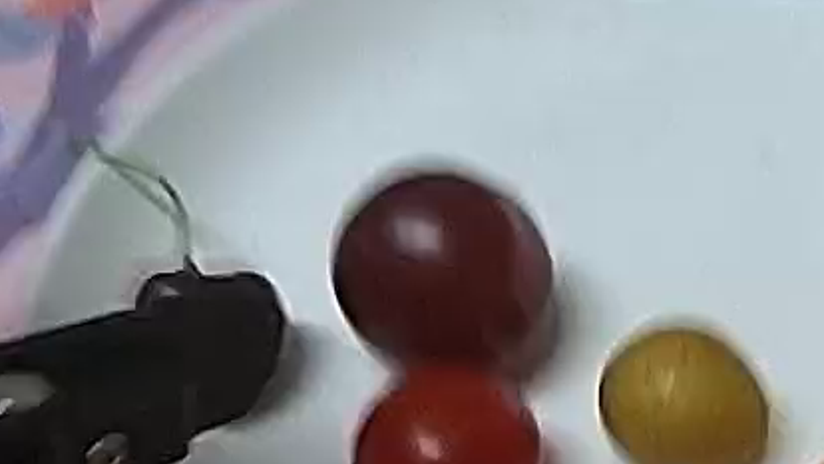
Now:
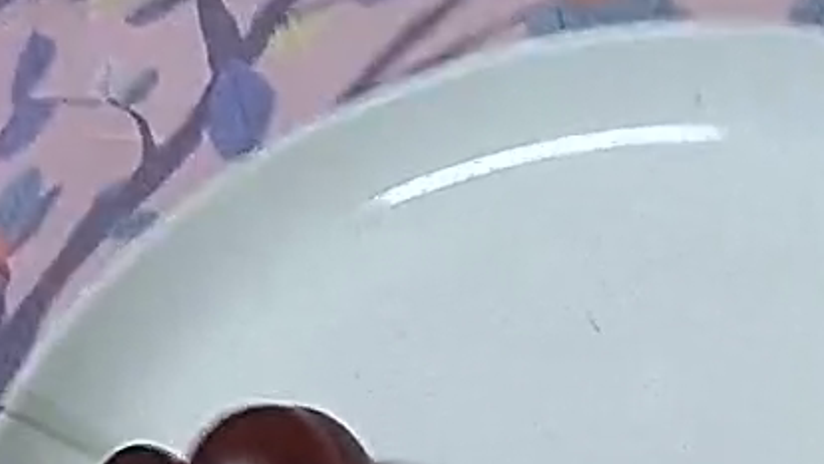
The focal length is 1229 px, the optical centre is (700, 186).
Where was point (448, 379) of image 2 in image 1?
[607, 185]
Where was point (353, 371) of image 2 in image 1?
[500, 162]
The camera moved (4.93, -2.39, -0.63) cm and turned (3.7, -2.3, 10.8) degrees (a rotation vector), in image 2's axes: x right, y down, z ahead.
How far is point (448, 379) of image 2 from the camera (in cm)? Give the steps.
Match in image 1: (607, 185)
Lens distortion: small
Without the rotation = (607, 185) rotated by (-3.7, 2.3, -10.8) degrees = (665, 277)
Disparity in x = 665 - 448 = 217 px
Pixels from centre = 665 - 700 = -35 px
Depth = (focal length * move right - pixels from centre * move ahead) / disparity = (1229 * 4.93 - (-35) * (-0.63)) / 217 = (6058.97 - 22.05) / 217 = 6036.92 / 217 = 27.8 cm
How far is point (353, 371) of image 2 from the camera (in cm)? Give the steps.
Match in image 1: (500, 162)
Lens distortion: too large to triangulate
Depth: about 27.9 cm
